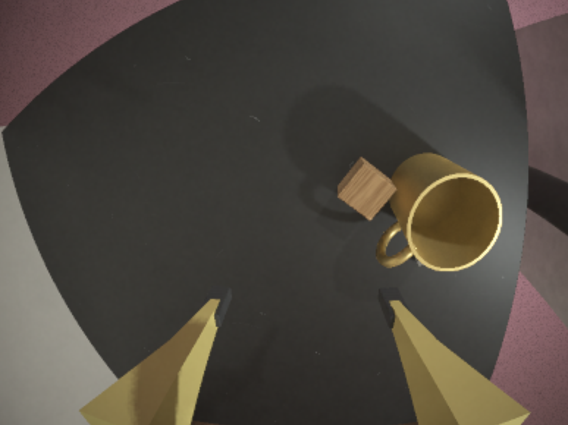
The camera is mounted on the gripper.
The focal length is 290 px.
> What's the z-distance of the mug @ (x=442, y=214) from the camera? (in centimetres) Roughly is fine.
Approximately 29 cm.
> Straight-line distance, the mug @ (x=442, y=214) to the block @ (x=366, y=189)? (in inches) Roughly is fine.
Approximately 4 in.
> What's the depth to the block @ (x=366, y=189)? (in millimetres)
Approximately 260 mm.
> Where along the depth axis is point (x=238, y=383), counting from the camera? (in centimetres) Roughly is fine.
Approximately 47 cm.
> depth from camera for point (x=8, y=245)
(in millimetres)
Approximately 389 mm.
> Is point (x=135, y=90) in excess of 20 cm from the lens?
Yes.
